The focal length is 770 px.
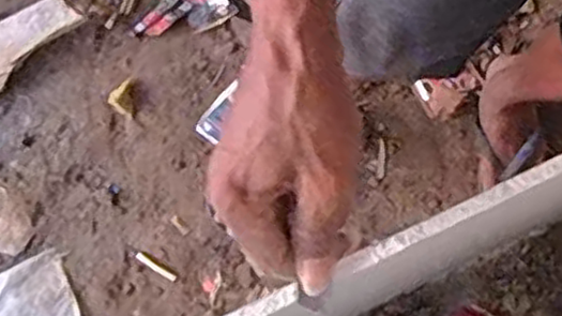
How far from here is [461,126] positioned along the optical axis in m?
1.205

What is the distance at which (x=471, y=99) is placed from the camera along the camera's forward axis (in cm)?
119.5

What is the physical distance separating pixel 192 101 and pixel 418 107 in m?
0.374

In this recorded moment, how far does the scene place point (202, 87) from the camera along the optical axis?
128.7cm

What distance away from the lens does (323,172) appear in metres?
0.345

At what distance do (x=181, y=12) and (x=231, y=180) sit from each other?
3.281 ft

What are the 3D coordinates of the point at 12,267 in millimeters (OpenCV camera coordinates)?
(-414, 168, 1240)

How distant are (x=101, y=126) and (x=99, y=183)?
0.313ft

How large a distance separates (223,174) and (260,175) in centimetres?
2.1

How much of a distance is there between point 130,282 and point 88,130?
0.259 metres

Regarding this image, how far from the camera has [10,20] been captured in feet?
4.132

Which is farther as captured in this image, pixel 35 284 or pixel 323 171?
pixel 35 284

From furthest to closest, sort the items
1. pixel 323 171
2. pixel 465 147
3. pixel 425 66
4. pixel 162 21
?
pixel 162 21, pixel 465 147, pixel 425 66, pixel 323 171

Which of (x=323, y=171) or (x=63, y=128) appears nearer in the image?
(x=323, y=171)

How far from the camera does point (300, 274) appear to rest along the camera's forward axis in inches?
15.33

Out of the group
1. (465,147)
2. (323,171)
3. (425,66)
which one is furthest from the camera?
(465,147)

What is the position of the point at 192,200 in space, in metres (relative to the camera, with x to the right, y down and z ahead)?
(-0.140, 0.067, 1.242)

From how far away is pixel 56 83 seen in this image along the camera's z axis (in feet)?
4.267

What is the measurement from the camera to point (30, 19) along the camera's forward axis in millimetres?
1264

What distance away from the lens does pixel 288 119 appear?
346mm

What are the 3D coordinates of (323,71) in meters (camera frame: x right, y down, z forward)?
(0.019, -0.039, 0.346)

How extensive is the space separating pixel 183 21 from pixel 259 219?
986 mm

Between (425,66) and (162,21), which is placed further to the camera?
(162,21)
